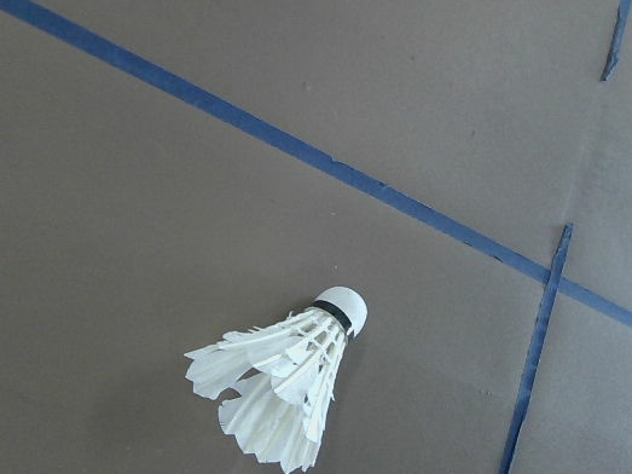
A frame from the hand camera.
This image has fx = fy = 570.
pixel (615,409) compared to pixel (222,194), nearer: pixel (222,194)
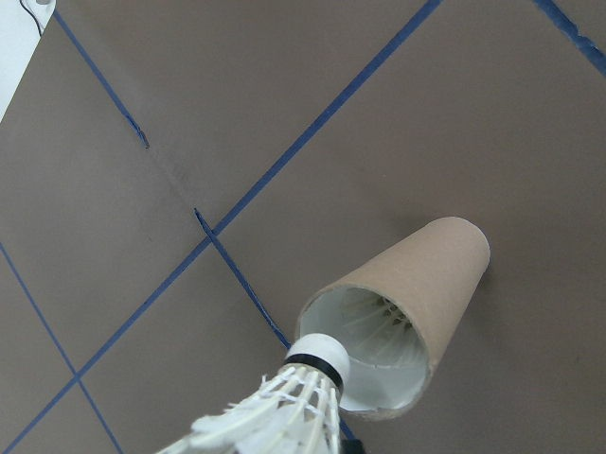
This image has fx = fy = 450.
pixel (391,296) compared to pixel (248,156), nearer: pixel (391,296)
